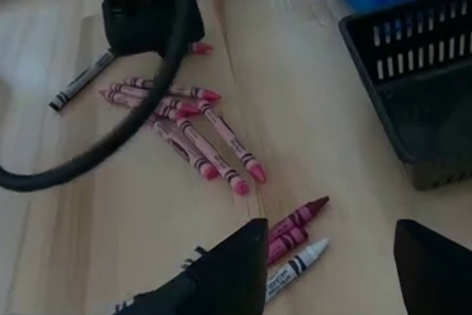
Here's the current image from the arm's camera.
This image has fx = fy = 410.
Q: If a sheet were pulled sideways across the picture so it covered the pink crayon at (229, 173) before the silvery-grey crayon at (65, 95), which side would it come from, left or right? Return JSON.
A: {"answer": "right"}
Q: Claim one: the silvery-grey crayon at (65, 95) sits left of the pink crayon at (229, 173). Claim two: the silvery-grey crayon at (65, 95) sits right of the pink crayon at (229, 173). Which claim is true, the first claim or the second claim? Return JSON.
A: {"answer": "the first claim"}
